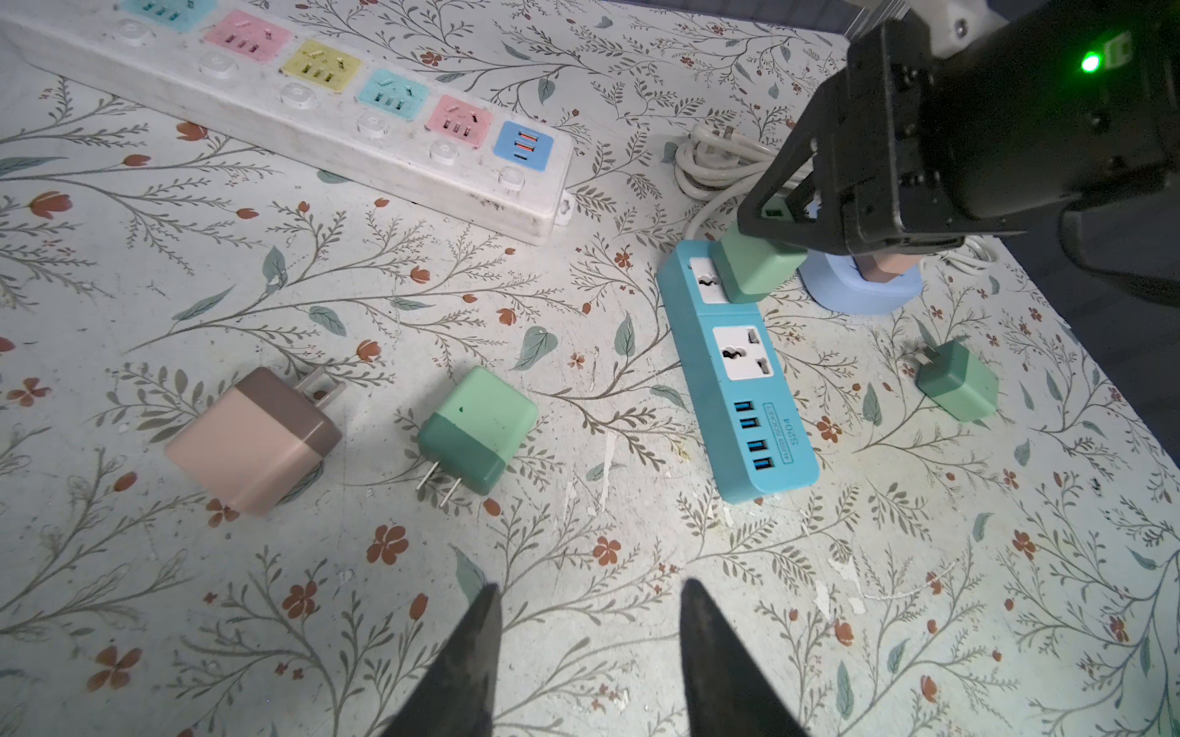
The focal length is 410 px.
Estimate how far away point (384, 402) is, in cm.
21.3
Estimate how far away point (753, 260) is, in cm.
24.6
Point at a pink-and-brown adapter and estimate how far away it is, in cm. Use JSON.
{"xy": [252, 446], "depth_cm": 16.7}
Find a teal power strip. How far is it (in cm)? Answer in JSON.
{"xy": [764, 462], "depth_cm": 22.9}
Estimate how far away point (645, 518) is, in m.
0.227
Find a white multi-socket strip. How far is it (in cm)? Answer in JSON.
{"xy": [219, 65], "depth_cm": 22.8}
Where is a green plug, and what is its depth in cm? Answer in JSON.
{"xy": [956, 379], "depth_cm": 30.7}
